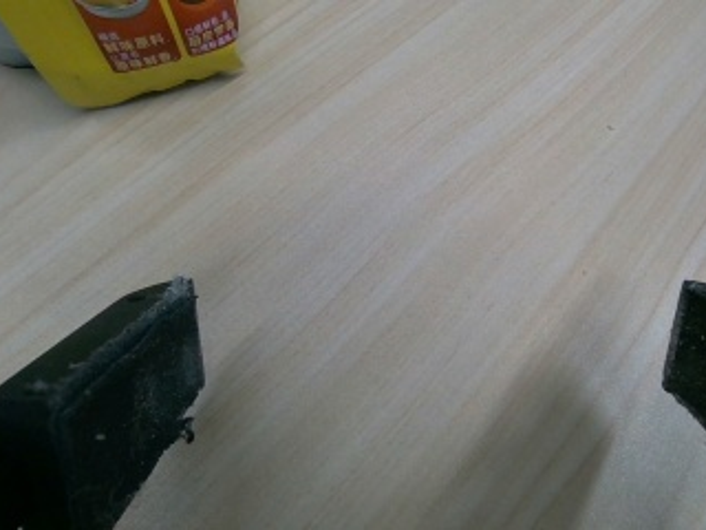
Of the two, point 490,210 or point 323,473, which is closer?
point 323,473

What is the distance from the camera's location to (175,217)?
12.6 centimetres

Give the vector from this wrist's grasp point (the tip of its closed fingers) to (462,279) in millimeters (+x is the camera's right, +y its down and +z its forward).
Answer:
(9, -4, 7)

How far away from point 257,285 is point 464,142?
71 mm

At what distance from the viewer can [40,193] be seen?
5.07 inches

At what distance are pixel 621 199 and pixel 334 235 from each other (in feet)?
0.27

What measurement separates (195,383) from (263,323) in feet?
0.10

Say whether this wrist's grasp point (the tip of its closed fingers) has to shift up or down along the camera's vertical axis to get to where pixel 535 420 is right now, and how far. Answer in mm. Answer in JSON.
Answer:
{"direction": "down", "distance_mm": 28}

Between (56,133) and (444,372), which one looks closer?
(444,372)

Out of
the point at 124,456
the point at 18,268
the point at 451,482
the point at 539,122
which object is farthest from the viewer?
the point at 539,122

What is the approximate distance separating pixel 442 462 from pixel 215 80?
0.12 metres

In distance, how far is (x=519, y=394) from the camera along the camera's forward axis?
10.7 cm

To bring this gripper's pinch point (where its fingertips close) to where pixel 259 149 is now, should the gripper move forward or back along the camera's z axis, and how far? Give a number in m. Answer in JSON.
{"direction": "forward", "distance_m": 0.023}

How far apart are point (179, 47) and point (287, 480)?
10.6 centimetres

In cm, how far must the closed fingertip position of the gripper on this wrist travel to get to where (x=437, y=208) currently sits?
2.8

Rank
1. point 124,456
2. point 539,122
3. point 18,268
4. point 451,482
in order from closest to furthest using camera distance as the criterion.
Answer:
point 124,456
point 451,482
point 18,268
point 539,122

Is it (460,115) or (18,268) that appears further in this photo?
(460,115)

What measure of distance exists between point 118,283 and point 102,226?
0.02m

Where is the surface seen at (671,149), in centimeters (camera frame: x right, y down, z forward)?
(9.7, -3.5, 13.7)

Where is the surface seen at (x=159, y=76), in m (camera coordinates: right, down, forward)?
(-0.051, -0.050, 0.131)

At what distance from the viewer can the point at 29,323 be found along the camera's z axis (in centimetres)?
11.4

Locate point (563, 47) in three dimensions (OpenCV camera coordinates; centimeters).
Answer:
(7.1, -7.3, 15.5)

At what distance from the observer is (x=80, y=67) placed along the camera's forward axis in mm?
120

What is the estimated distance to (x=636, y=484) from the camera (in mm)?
99

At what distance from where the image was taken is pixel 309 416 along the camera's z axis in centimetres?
10.5

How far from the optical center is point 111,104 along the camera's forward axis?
137 millimetres

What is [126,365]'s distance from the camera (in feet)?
0.22
